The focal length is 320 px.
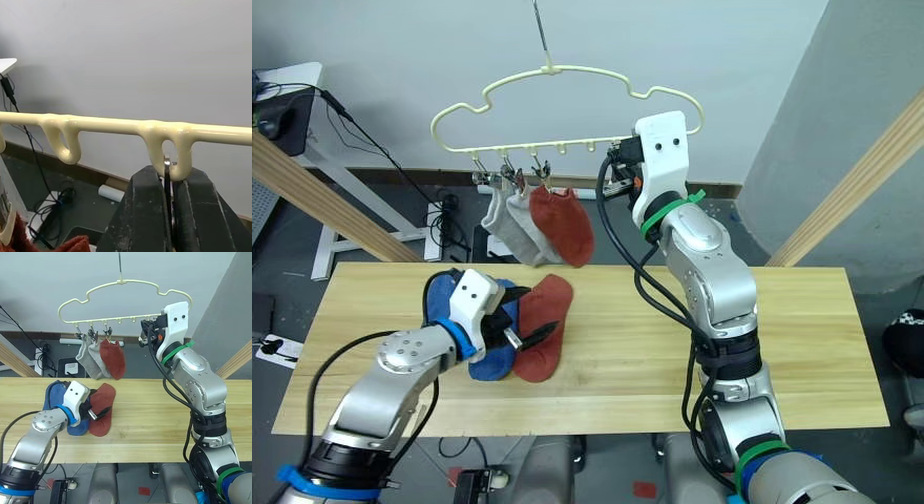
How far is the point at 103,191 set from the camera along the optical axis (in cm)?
119.9

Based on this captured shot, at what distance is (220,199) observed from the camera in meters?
0.08

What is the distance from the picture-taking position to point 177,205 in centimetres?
7.8

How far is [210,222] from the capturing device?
0.220 feet

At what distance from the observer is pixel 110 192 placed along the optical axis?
1.18m

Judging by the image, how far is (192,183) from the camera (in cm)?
8.2

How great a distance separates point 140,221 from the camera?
0.07m

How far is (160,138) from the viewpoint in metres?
0.09

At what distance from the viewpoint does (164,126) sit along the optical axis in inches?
3.52

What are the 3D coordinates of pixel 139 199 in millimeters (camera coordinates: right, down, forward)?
(3, 17, 76)

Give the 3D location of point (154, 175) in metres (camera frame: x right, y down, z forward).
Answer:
(0.008, 0.014, 0.087)
